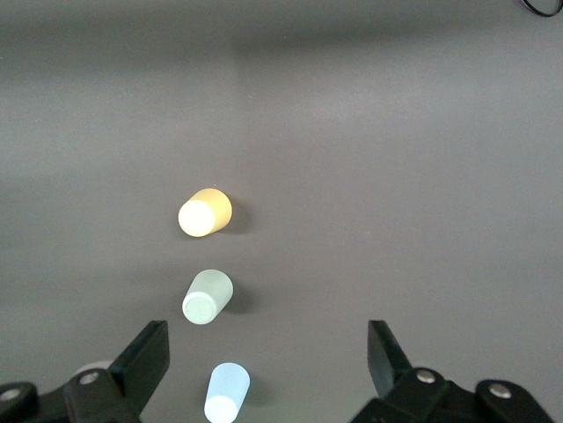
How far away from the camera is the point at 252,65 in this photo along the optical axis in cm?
55.4

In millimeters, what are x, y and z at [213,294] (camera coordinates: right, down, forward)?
(-114, 133, 552)

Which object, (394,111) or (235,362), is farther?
(235,362)

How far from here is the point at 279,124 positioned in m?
0.569

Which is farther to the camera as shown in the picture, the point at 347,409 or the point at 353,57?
the point at 347,409

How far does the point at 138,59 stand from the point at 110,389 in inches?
22.88

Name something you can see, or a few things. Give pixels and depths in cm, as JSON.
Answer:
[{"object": "blue cup", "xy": [227, 393], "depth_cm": 58.0}]

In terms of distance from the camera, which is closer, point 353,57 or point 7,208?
point 353,57

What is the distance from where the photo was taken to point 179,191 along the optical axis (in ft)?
1.954

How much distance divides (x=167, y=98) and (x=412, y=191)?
17.42 inches

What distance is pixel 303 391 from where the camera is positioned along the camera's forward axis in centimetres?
65.6

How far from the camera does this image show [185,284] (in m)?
0.626

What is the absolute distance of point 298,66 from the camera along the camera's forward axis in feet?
1.809

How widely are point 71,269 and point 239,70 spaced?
473mm

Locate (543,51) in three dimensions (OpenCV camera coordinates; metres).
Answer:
(0.411, -0.255, 0.535)

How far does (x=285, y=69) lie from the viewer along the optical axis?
553 mm

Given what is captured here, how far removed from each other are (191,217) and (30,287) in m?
0.384

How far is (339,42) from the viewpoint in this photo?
1.781 feet
